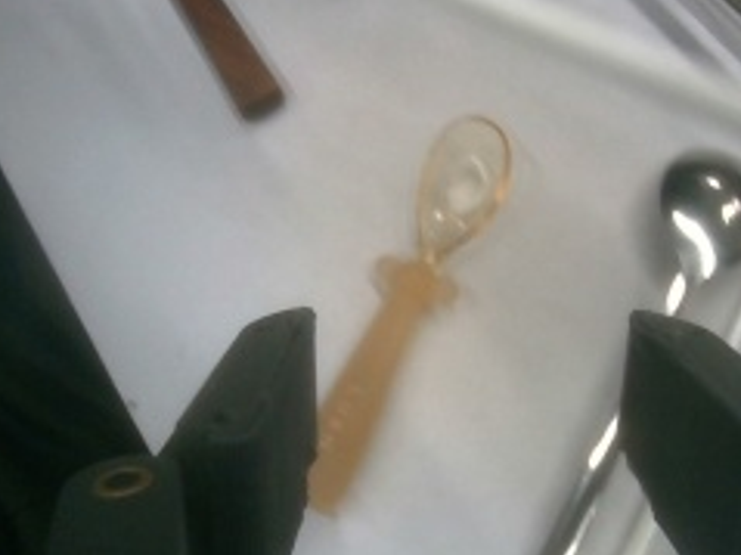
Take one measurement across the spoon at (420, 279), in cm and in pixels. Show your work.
Real size ≈ 13.7 cm
Opposite edges: (318, 510), (490, 122)
Size in the image = √((490 - 318)² + (510 - 122)²) = 424 px
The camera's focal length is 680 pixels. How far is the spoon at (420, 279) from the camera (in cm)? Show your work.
Depth = focal length · real size / size in the image = 680 · 13.7 / 424 = 22.0 cm
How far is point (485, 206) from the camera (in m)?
0.220
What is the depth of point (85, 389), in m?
0.257
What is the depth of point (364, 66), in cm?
23.9
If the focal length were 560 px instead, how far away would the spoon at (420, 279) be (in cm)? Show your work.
Depth = focal length · real size / size in the image = 560 · 13.7 / 424 = 18.1 cm
